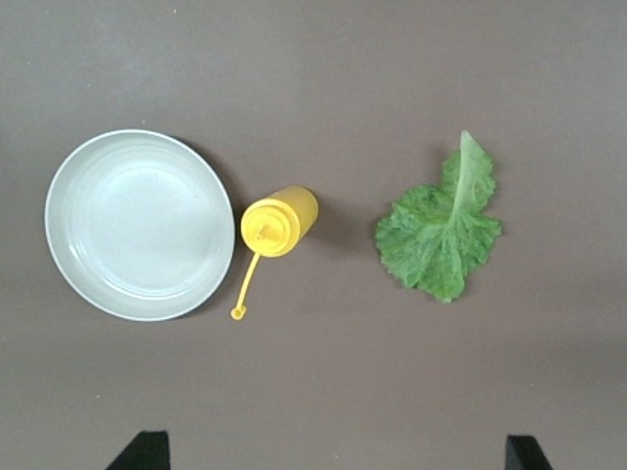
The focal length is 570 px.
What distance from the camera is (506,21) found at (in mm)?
540

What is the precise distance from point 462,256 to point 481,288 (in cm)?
4.6

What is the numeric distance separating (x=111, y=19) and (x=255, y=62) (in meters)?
0.151

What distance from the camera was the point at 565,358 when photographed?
1.922ft

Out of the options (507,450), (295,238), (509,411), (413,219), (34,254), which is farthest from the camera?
(34,254)

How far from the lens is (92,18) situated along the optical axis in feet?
1.979

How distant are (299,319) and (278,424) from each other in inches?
4.96

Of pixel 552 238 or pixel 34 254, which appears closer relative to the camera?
pixel 552 238

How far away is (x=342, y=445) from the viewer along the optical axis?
641 millimetres

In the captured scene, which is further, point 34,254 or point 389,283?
point 34,254

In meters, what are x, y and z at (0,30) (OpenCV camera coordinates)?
(-0.316, -0.208, 0.620)

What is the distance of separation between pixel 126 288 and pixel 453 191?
361 millimetres

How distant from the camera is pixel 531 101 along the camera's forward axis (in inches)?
21.60

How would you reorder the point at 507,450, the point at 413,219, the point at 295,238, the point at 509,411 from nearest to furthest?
the point at 507,450, the point at 295,238, the point at 413,219, the point at 509,411

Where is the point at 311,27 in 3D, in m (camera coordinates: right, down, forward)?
(-0.001, -0.205, 0.570)

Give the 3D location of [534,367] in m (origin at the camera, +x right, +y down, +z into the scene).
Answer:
(0.238, 0.143, 0.592)

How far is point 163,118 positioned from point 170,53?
2.58 inches

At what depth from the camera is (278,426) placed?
2.127 ft

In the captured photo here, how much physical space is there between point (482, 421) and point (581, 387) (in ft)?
0.373

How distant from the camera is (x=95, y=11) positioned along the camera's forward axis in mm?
602

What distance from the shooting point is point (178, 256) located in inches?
24.60

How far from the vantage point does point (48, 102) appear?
626 millimetres

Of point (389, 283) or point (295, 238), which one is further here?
point (389, 283)
